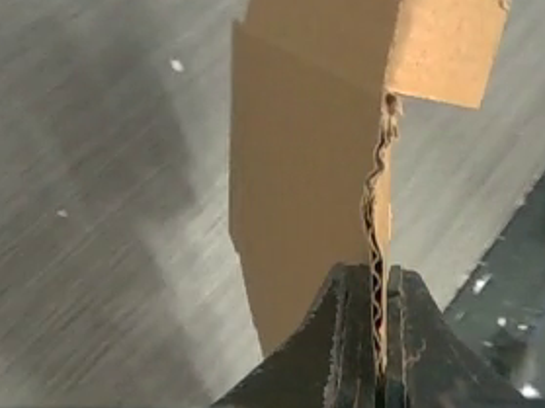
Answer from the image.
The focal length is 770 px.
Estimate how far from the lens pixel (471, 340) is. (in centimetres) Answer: 42.5
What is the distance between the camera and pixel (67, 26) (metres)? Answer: 0.317
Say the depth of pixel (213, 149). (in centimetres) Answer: 34.9
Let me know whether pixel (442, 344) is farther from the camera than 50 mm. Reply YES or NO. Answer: YES.
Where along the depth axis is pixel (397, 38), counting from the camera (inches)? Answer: 5.4
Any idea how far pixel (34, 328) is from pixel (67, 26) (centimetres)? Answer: 11.8
